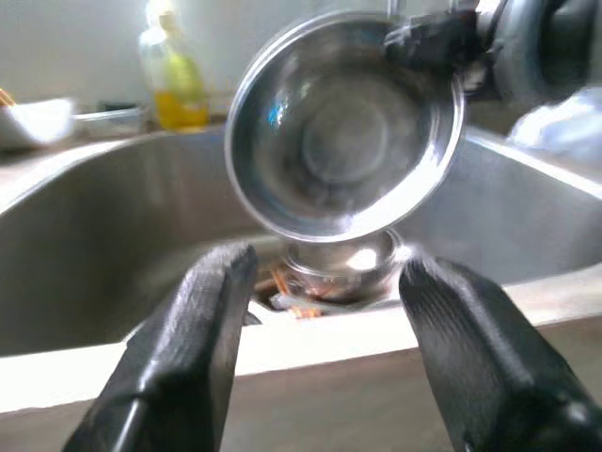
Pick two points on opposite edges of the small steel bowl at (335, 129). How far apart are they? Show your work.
Physical size: about 13.6 cm
Edge pixels: (257, 57), (417, 205)
Apparent size = sqrt((417 - 257)^2 + (205 - 57)^2) = 218 px
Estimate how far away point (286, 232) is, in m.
0.244
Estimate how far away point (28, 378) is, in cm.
13.8
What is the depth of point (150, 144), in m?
0.522
